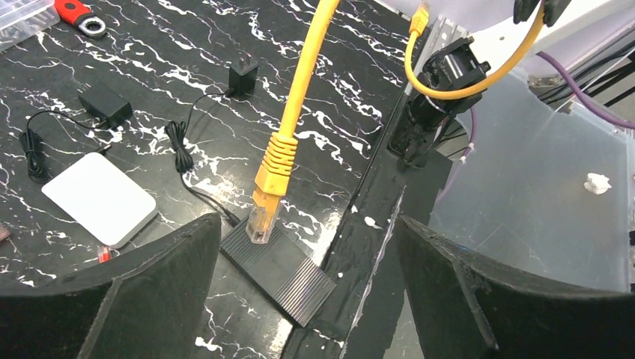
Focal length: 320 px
Depth to the flat black ribbed switch near (283, 268), please.
Answer:
The depth is 0.386 meters.
Depth to the white rounded box near (97, 198), please.
Answer:
The depth is 0.363 meters.
Depth to the surface at (433, 265), please.
Answer:
The depth is 0.103 meters.
